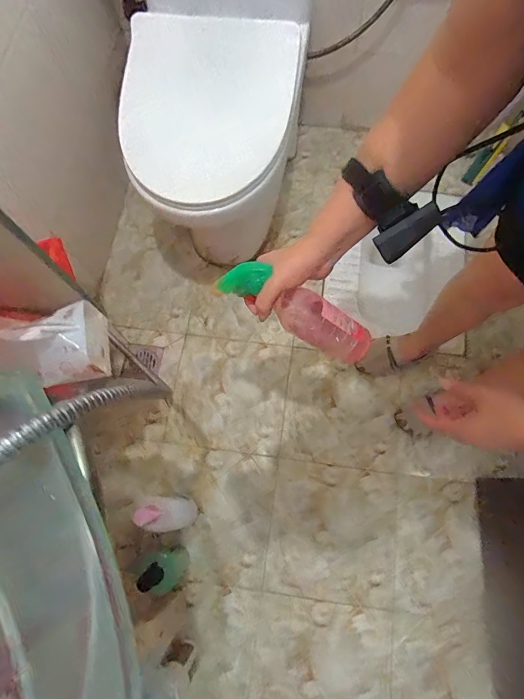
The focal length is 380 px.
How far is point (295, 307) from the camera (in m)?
0.472
